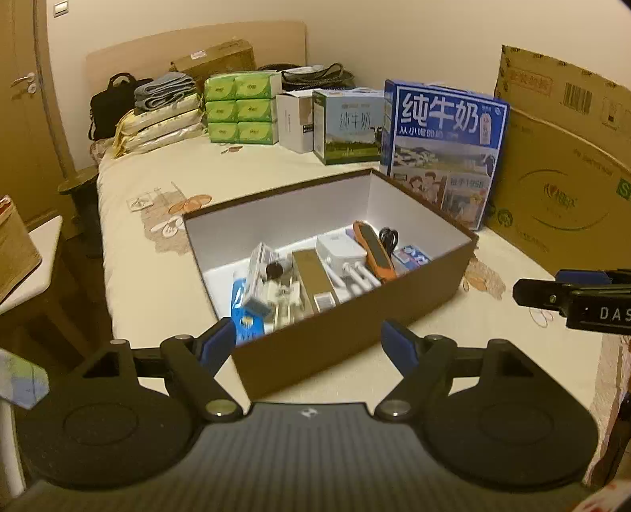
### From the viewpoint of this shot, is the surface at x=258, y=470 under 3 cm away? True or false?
false

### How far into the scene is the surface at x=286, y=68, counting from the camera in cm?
approx. 149 cm

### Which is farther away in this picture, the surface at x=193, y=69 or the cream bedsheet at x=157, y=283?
the surface at x=193, y=69

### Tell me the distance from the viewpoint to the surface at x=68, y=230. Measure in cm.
approx. 130 cm

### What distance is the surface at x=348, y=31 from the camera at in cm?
approx. 132 cm

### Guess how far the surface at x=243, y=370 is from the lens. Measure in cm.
approx. 26 cm

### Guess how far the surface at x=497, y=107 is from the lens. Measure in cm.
approx. 41 cm

